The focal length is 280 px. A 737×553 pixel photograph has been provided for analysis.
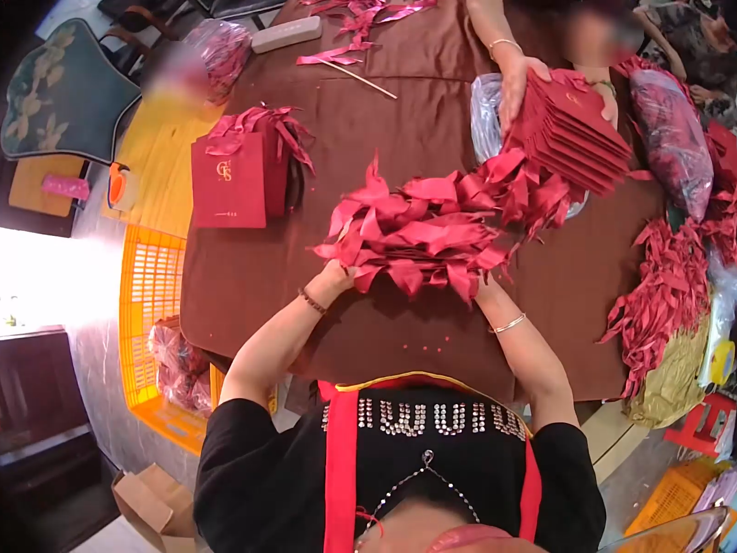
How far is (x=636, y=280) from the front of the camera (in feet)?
1.182

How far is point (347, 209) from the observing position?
10.75 inches

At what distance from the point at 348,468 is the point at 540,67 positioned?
0.516 metres

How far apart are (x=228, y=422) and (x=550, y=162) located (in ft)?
1.514

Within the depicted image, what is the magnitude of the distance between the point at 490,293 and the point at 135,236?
103.0 cm

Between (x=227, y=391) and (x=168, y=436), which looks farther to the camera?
(x=168, y=436)

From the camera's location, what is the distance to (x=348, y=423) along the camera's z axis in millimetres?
214

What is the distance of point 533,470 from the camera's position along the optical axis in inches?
6.73

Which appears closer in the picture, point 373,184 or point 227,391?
point 373,184

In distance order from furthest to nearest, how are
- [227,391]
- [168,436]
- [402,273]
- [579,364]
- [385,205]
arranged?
[168,436] → [579,364] → [227,391] → [402,273] → [385,205]

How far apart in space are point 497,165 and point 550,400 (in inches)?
12.52

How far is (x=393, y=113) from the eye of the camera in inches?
16.93

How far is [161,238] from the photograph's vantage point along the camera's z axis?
32.87 inches

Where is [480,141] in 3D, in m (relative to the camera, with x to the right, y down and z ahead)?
(0.171, -0.214, 0.385)

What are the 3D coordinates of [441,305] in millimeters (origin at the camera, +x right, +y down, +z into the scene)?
(109, 44, 414)

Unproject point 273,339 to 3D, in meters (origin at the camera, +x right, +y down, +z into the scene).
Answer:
(-0.127, 0.082, 0.354)

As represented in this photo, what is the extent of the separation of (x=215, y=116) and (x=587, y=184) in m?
0.772

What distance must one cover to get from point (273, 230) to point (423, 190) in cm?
28.0

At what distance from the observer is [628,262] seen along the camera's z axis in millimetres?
376

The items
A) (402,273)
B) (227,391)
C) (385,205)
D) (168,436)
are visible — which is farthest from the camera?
(168,436)

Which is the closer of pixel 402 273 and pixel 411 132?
pixel 402 273

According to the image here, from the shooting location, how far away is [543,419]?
10.67 inches

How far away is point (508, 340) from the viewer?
35.0 cm
